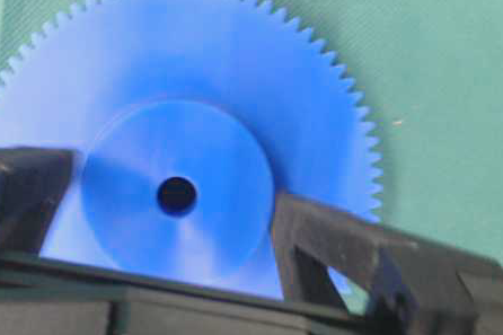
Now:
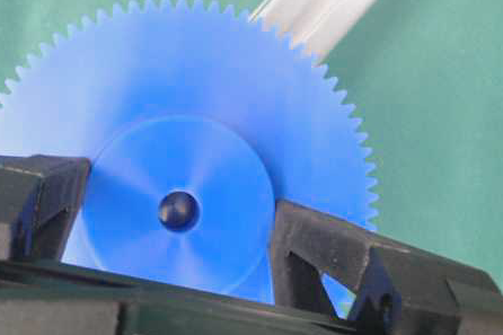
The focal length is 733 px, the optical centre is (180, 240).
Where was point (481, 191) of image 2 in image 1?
out of view
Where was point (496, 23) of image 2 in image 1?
out of view
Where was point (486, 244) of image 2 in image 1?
out of view
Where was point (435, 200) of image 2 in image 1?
out of view
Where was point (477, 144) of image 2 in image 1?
out of view
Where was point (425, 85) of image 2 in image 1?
out of view
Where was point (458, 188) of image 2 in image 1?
out of view
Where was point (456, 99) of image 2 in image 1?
out of view
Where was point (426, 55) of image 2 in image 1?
out of view
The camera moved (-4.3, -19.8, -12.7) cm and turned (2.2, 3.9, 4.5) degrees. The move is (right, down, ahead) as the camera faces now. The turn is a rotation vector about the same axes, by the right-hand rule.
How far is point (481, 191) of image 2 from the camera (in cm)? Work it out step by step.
Same point in image 1: out of view, so can't triangulate
Depth ≈ 29.1 cm
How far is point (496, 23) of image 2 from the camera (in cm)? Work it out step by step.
Same point in image 1: out of view, so can't triangulate
Depth ≈ 28.0 cm
